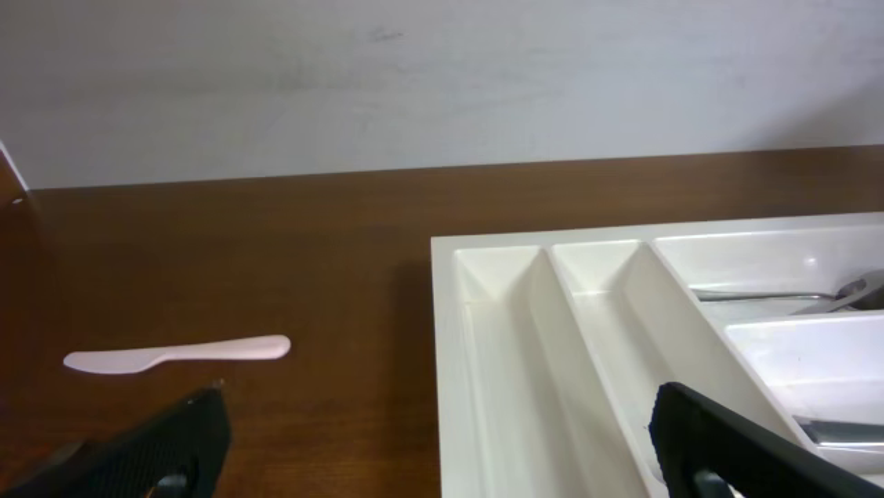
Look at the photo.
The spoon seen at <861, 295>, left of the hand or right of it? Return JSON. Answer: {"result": "right"}
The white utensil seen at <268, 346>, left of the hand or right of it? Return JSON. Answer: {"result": "left"}
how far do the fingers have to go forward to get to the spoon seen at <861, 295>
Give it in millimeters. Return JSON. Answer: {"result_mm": 234}
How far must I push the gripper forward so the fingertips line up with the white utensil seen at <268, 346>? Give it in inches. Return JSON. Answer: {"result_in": 8.0}
